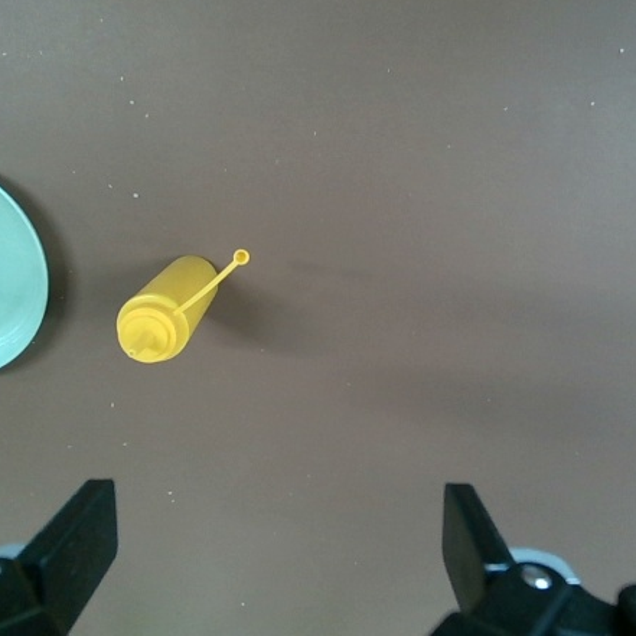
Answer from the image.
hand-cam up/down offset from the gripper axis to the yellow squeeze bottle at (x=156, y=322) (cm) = up by 2
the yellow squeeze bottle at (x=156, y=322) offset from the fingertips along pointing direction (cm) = 20
